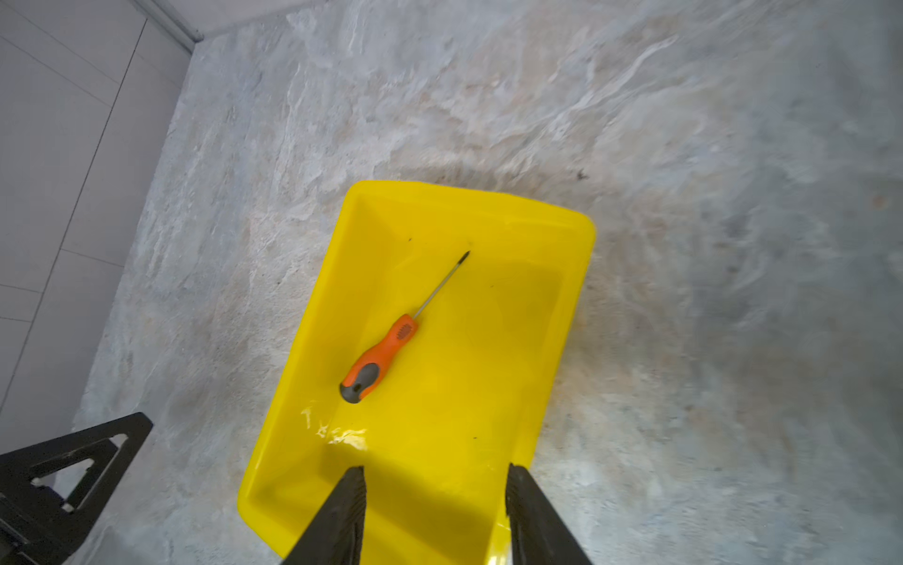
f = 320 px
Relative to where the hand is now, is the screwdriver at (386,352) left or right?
left
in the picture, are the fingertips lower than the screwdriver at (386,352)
yes
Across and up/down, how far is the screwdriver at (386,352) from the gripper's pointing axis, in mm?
left by 41 millimeters, then down by 71 millimeters
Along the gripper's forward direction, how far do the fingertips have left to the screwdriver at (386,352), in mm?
159 millimeters
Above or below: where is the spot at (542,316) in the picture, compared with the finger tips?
above
